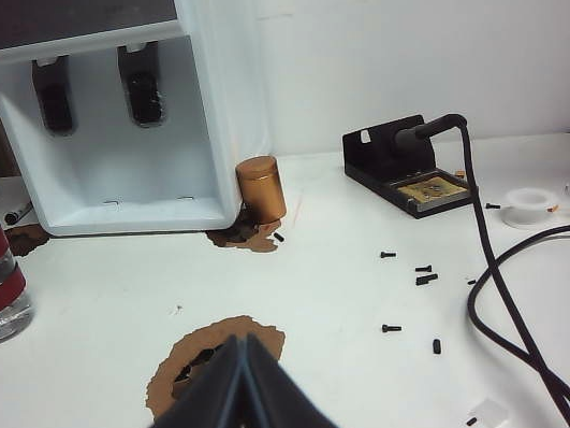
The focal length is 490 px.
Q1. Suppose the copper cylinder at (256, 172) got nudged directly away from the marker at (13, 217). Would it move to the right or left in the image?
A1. Right.

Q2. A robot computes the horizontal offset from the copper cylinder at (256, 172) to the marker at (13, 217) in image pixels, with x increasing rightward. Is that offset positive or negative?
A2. Negative.

